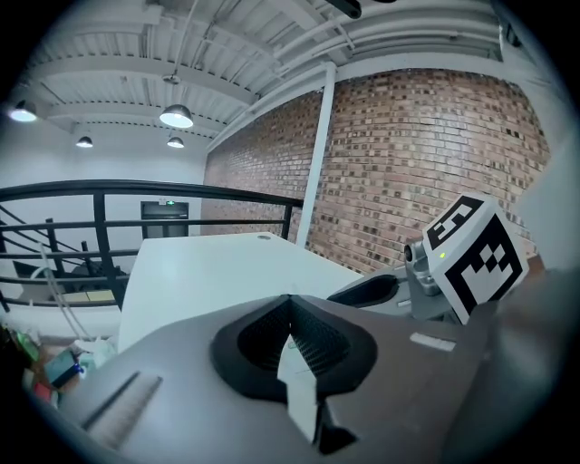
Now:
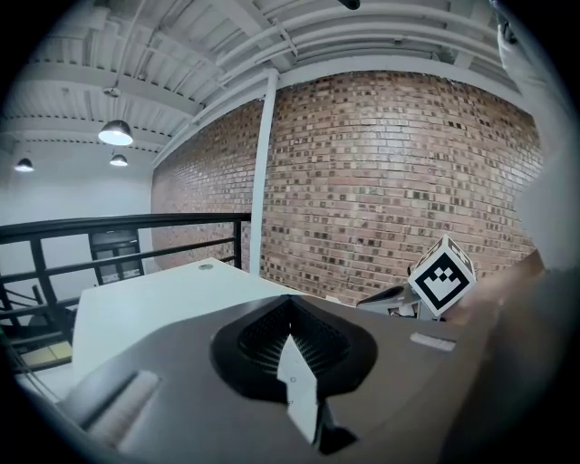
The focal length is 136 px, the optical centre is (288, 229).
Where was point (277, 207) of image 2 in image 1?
[330, 196]
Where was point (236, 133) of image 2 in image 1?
[294, 123]
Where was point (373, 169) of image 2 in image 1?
[431, 169]
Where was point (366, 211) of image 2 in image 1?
[419, 212]
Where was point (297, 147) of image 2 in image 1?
[355, 140]
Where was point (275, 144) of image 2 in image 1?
[332, 135]
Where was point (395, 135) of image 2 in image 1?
[453, 137]
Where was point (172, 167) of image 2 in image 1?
[227, 152]
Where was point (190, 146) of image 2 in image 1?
[246, 133]
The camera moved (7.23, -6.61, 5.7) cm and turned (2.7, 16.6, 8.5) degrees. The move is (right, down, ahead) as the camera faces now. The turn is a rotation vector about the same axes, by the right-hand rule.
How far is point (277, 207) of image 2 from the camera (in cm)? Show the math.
In image 1: (330, 196)
Lens distortion: small
With the camera's turn undone = (330, 196) rotated by (-2.7, -16.6, -8.5) degrees = (285, 201)
Disparity in x = 285 − 277 = 8 px, too small to triangulate
Estimated depth ≈ 121.3 cm
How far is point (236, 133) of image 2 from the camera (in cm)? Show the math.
In image 1: (294, 123)
Lens distortion: too large to triangulate
Estimated depth ≈ 141.1 cm
